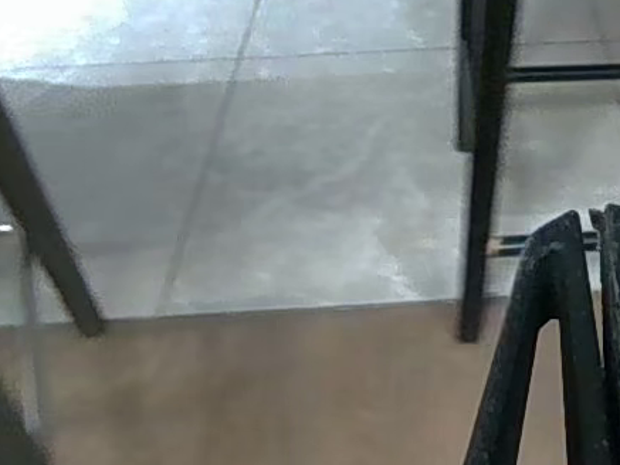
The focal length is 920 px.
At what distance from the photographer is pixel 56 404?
1034mm

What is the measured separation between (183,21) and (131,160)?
40.9cm

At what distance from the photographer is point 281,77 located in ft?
4.867

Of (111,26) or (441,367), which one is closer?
(441,367)

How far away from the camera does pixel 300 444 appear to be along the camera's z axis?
93.1 centimetres

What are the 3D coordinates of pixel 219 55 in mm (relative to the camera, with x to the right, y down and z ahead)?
(-137, -282, 1555)

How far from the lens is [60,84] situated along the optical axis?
1.547 meters

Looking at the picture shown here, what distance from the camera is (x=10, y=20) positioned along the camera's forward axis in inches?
68.31

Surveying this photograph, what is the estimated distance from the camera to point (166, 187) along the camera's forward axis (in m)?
1.294

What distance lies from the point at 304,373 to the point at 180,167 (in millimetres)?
433

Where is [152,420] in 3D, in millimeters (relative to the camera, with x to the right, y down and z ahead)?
(-155, 193, 991)

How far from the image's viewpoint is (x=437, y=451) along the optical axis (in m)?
0.892

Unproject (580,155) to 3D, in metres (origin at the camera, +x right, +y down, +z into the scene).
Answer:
(0.368, -0.108, 1.219)

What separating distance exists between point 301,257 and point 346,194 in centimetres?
12.8

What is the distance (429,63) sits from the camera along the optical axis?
1.460 meters

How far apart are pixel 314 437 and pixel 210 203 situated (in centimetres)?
42.0

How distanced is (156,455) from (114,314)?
8.62 inches

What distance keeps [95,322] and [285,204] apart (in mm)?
283

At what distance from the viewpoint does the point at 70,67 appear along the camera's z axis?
158.4 centimetres

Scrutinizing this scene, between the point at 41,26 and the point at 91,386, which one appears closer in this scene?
the point at 91,386
